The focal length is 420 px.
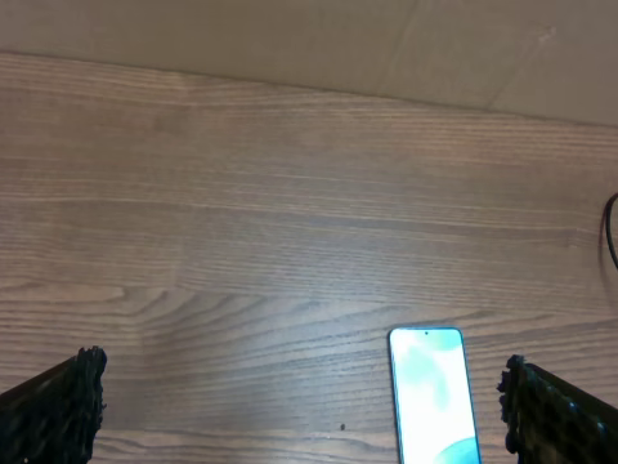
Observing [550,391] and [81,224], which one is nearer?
[550,391]

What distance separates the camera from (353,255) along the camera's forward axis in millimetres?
440

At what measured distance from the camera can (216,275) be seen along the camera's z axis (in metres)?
0.412

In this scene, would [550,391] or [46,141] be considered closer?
[550,391]

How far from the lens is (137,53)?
463 millimetres

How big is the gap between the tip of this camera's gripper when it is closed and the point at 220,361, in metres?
0.313

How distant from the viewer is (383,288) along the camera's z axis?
1.419 feet

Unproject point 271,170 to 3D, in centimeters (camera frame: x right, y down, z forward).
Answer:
(-4.2, -6.7, 45.9)

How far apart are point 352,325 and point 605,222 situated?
0.342 metres

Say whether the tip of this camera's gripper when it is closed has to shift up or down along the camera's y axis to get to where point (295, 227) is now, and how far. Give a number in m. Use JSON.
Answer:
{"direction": "up", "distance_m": 0.039}

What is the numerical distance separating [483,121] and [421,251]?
0.201m

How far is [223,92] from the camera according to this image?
0.485 metres

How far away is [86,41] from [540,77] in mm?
507

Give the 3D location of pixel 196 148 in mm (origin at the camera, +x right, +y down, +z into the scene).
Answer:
(-122, -90, 455)

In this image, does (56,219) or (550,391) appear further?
(56,219)

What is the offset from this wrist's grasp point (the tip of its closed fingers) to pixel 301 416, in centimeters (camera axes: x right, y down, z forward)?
(-0.6, 13.4, 28.4)

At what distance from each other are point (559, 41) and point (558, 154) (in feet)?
0.481

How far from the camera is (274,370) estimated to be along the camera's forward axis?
39.0 cm

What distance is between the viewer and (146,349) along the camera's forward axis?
1.244 ft

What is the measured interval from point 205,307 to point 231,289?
0.030 metres

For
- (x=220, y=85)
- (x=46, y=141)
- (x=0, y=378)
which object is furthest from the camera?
(x=220, y=85)

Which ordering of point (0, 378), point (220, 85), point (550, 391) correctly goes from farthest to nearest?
point (220, 85) → point (0, 378) → point (550, 391)

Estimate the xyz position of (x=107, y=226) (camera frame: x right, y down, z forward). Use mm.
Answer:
(-199, -6, 413)

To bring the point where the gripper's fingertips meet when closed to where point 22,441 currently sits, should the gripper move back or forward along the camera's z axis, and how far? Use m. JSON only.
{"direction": "back", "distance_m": 0.026}

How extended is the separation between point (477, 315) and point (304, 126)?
0.280 metres

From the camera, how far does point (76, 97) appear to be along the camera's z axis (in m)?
0.456

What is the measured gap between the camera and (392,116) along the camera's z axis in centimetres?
50.7
